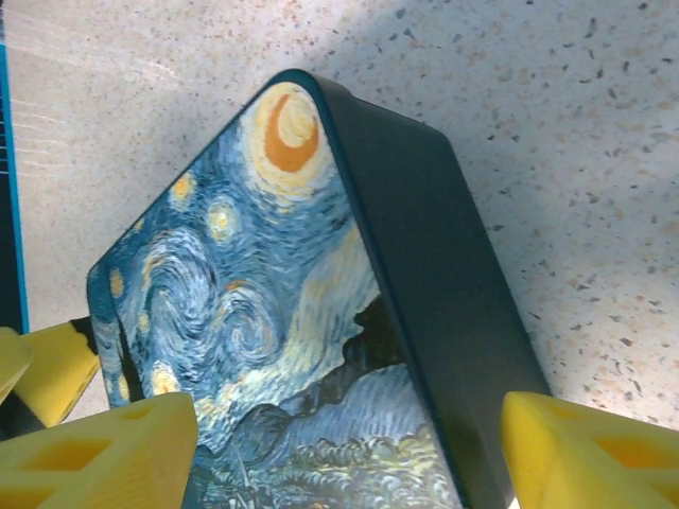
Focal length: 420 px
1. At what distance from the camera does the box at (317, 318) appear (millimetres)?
104 mm
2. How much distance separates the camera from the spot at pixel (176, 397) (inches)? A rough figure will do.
3 in
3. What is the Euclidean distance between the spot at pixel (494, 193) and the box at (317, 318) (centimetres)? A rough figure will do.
8 cm
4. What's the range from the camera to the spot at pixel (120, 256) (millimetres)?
176 mm
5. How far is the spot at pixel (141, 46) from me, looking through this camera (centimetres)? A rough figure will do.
31 cm
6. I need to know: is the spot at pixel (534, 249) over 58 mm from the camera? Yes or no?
yes
